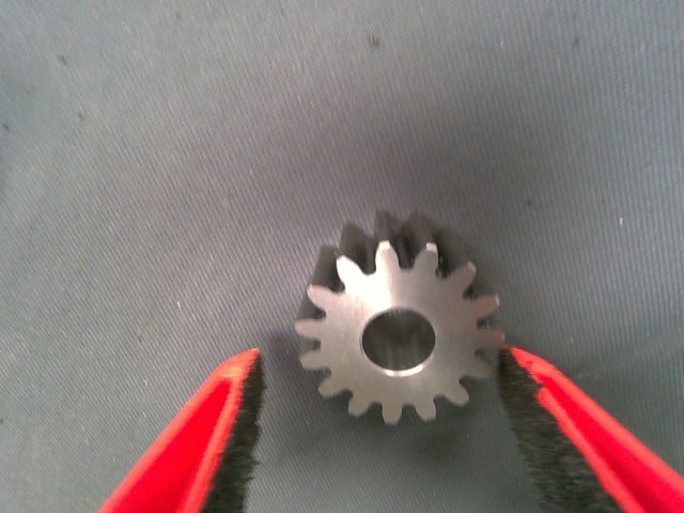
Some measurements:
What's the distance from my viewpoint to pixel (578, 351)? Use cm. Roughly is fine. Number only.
11
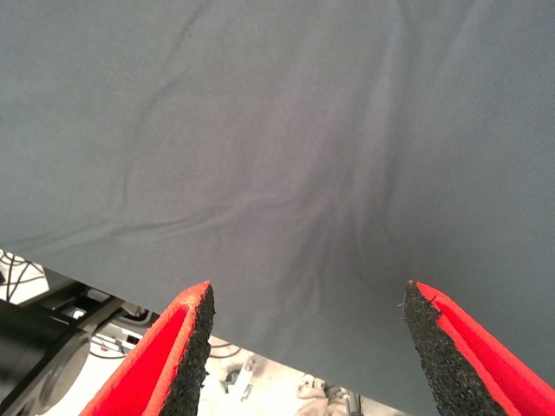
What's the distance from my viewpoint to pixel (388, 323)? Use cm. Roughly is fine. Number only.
28
